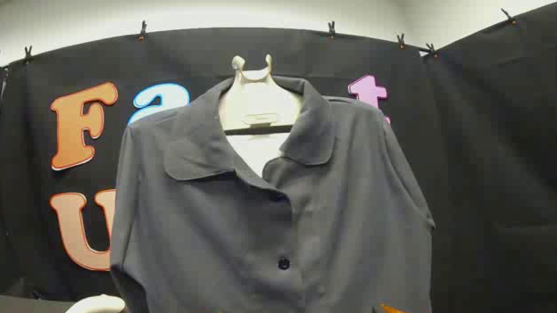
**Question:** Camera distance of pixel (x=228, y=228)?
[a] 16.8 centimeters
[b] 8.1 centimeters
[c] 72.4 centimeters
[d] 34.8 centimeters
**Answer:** [d]

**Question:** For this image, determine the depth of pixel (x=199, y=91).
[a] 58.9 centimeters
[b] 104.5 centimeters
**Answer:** [b]

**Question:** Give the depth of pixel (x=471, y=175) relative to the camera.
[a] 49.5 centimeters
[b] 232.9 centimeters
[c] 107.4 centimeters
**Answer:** [c]

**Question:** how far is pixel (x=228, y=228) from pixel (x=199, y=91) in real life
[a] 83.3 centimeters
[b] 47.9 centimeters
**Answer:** [a]

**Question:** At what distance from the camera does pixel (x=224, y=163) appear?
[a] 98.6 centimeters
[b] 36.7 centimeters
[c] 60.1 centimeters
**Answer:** [b]

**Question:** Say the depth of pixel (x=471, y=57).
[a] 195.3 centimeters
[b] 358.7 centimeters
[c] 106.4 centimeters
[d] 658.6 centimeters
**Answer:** [c]

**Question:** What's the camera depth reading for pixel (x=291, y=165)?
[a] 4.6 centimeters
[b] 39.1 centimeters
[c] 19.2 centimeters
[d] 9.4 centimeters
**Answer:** [b]

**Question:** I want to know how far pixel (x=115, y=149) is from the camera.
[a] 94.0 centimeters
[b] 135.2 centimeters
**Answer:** [a]

